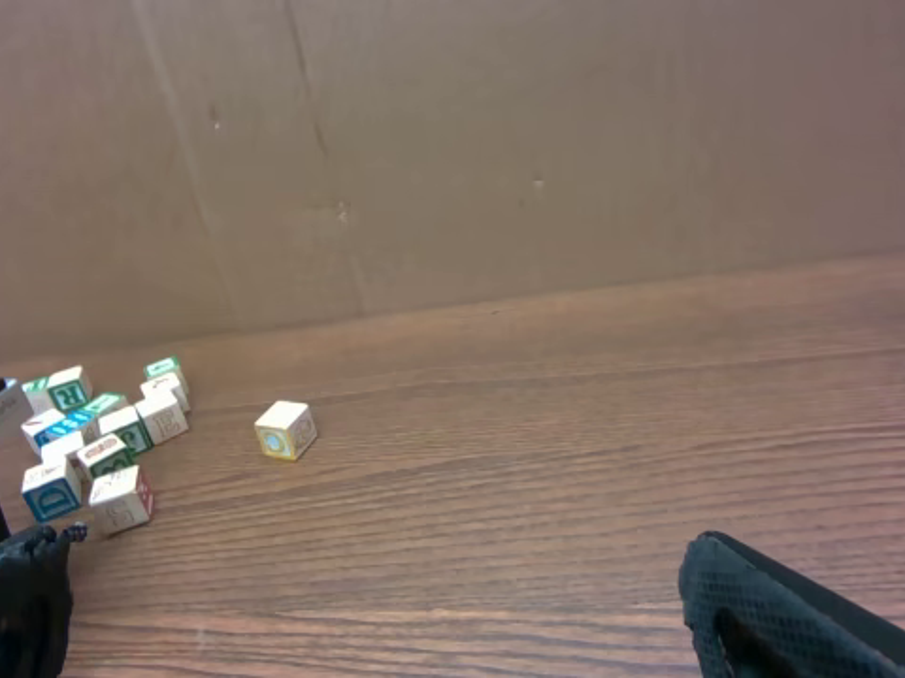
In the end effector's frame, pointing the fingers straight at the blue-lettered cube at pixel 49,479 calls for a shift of 24cm left and 20cm down.
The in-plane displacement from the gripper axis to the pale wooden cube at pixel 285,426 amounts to 8cm left and 17cm down.
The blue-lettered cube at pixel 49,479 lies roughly 42cm from the fingertips.
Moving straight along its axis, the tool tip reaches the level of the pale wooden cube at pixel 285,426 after 30cm.
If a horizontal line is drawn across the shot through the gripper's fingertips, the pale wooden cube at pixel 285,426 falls above it.
